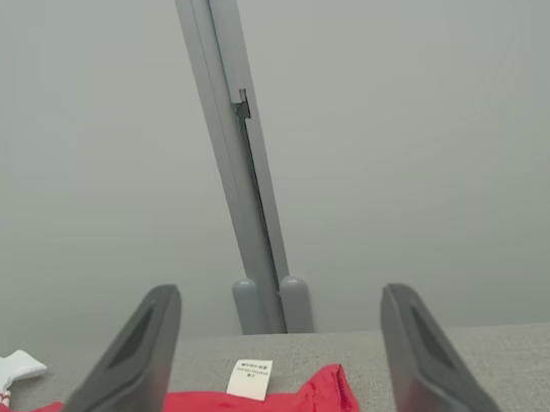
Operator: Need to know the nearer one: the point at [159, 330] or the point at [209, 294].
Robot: The point at [159, 330].
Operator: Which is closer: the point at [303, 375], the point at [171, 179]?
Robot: The point at [303, 375].
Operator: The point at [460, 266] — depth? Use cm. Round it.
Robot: Around 63cm.
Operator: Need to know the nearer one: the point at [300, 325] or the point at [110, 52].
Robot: The point at [110, 52].
